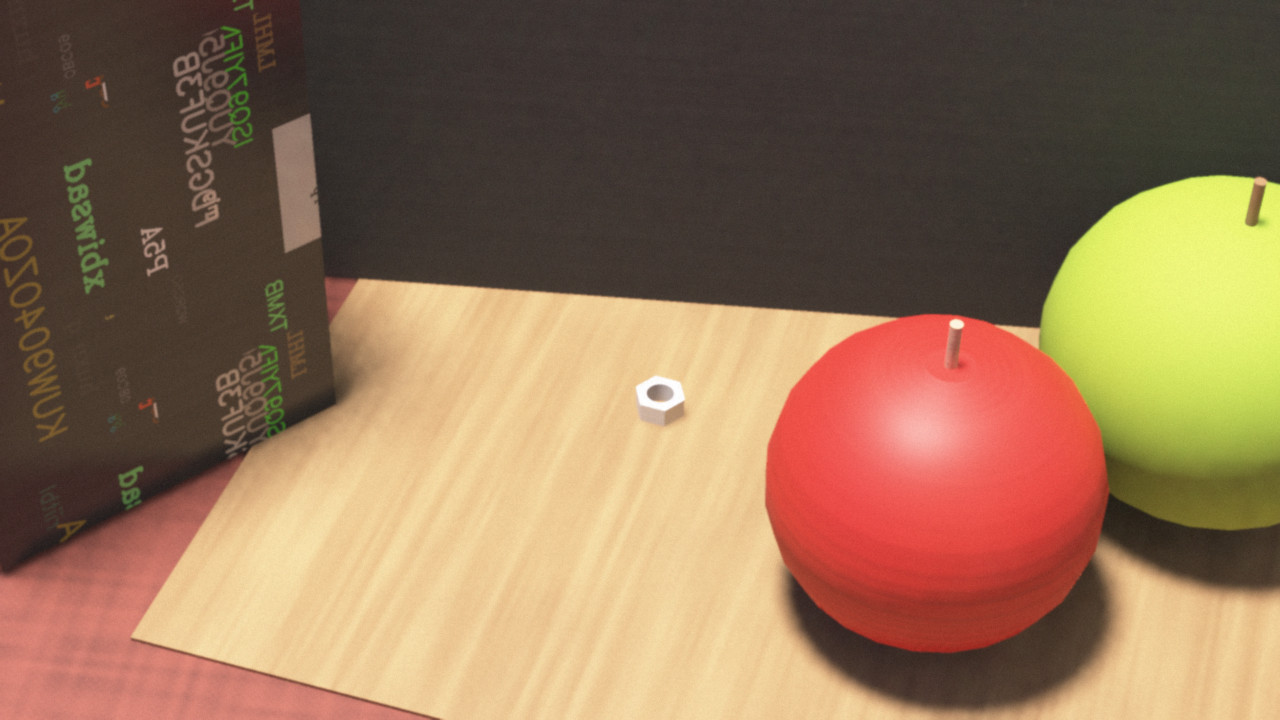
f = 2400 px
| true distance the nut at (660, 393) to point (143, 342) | 115 mm |
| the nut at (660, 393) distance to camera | 525 mm |
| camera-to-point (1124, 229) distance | 476 mm |
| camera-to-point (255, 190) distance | 473 mm |
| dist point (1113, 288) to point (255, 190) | 170 mm |
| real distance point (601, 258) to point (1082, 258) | 117 mm |
